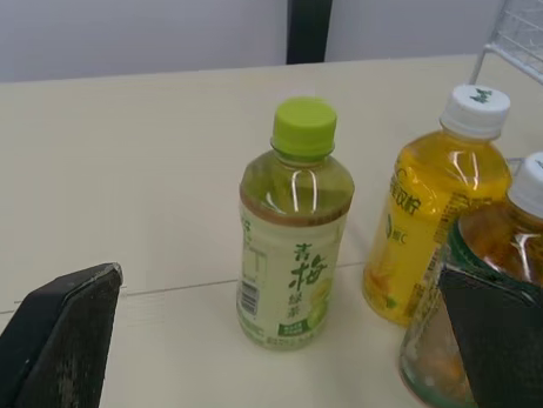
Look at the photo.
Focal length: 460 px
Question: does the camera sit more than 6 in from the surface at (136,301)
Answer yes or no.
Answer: Yes

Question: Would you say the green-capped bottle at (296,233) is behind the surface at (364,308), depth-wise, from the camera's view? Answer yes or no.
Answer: No

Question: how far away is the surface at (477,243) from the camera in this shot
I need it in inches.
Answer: Roughly 8.4 in from the viewpoint.

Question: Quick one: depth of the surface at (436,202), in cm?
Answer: The depth is 25.8 cm.

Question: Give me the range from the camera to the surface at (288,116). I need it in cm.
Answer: It's roughly 22.0 cm from the lens.

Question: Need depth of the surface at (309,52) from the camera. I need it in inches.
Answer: Around 32.2 in.

